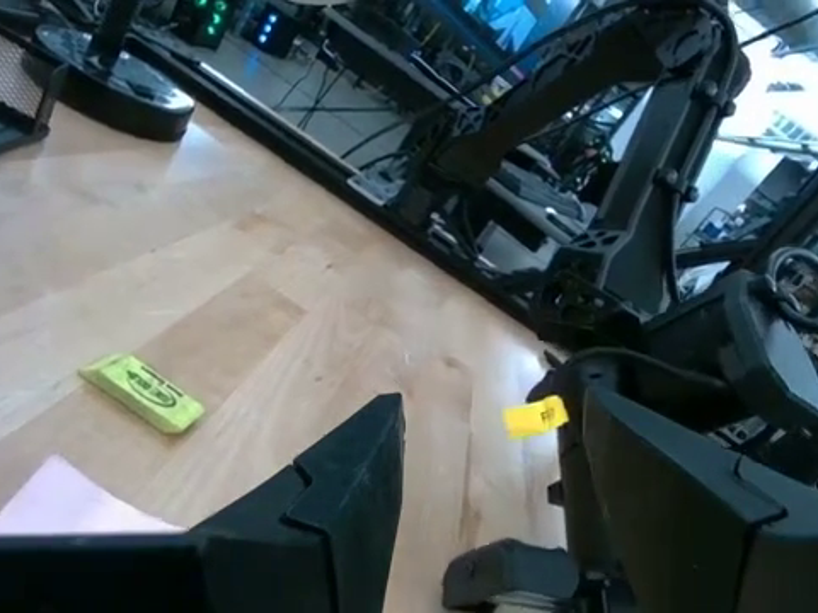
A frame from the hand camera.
- the small yellow eraser @ (x=118, y=373) how wide
(in millimeters)
- Roughly 20 mm
- What's the span of the small yellow eraser @ (x=118, y=373) along its longest direction, in millimeters?
- Roughly 47 mm
- I want to know how far the small yellow eraser @ (x=118, y=373) is from the camera. (in millimeters)
- Roughly 234 mm
